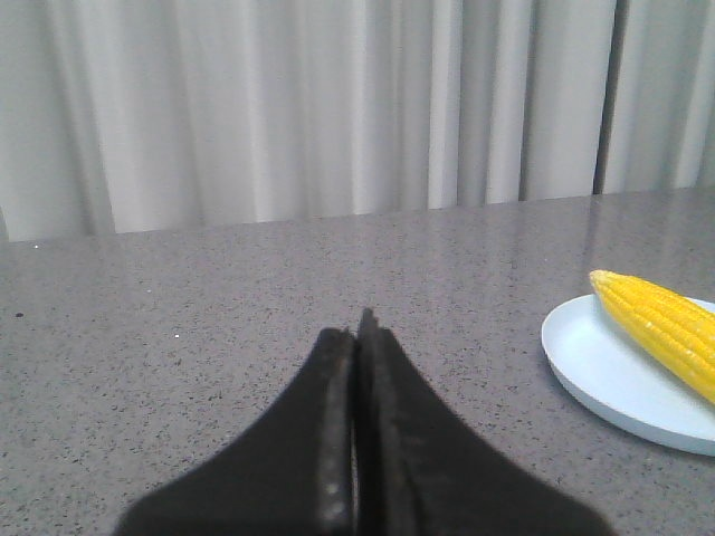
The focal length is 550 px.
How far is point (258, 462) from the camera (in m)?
0.068
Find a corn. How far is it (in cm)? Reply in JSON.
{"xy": [674, 328], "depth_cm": 38.0}
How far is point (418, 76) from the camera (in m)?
0.720
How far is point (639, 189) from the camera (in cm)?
82.5
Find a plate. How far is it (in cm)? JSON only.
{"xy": [601, 367], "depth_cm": 40.1}
